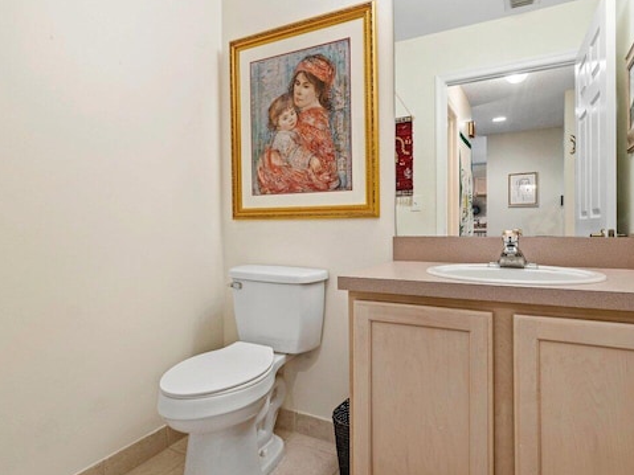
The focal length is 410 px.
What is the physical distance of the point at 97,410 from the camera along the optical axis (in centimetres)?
161

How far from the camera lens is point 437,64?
1689 millimetres

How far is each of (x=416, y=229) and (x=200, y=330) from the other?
3.84 ft

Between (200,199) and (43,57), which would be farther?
(200,199)

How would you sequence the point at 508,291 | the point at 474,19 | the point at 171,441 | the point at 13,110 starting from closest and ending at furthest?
the point at 508,291 < the point at 13,110 < the point at 474,19 < the point at 171,441

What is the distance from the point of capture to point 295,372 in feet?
6.63

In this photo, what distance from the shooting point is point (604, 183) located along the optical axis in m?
1.45

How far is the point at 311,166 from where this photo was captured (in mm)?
1935

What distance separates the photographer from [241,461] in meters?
1.58

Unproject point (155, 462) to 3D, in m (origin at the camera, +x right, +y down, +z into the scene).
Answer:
(-0.70, 0.97, 1.79)

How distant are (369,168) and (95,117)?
1120 millimetres

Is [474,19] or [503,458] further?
[474,19]

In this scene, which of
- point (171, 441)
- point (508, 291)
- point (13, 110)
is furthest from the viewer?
point (171, 441)

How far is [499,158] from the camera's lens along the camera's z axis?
1.65m

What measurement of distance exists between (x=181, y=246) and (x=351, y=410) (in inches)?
44.3

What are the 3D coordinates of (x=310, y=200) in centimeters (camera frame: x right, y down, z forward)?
(-3, -18, 194)

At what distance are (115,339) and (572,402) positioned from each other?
62.4 inches

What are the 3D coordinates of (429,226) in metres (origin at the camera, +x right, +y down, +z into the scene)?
(0.46, -0.04, 1.71)

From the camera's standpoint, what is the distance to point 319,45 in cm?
188

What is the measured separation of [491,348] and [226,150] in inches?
63.9

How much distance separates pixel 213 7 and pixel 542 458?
2.33m

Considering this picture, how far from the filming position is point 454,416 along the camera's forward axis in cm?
115
